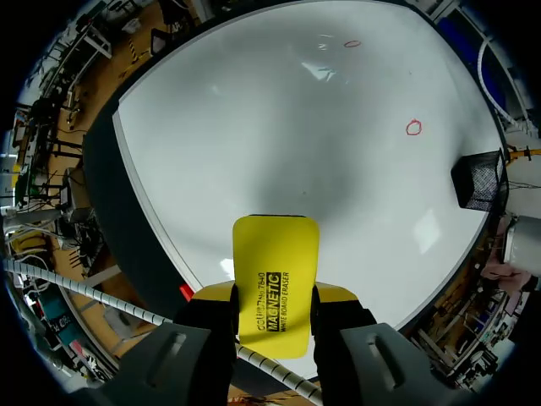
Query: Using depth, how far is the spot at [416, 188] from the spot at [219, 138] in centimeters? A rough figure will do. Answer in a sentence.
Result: I'd say 25 centimetres.
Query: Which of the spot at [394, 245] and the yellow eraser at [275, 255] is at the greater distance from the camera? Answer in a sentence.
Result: The farther one is the spot at [394, 245].
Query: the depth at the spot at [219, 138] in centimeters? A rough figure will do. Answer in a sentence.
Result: It's about 18 centimetres away.
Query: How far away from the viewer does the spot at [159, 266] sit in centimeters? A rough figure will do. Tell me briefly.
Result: Roughly 19 centimetres.
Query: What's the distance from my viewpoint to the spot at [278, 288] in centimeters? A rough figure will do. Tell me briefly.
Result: Roughly 9 centimetres from the viewpoint.
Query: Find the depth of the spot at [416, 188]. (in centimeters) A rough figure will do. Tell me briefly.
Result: Maybe 18 centimetres.
